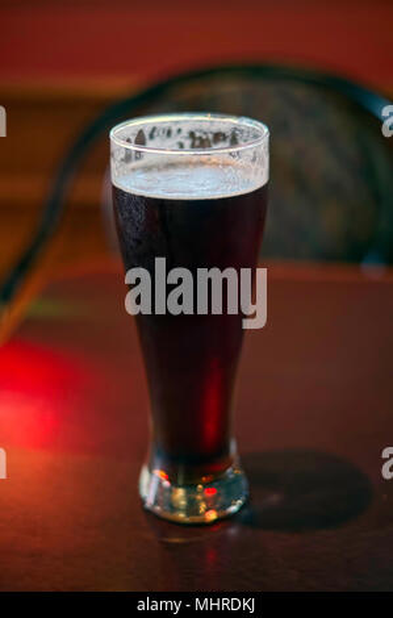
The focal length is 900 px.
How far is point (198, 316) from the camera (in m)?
0.634
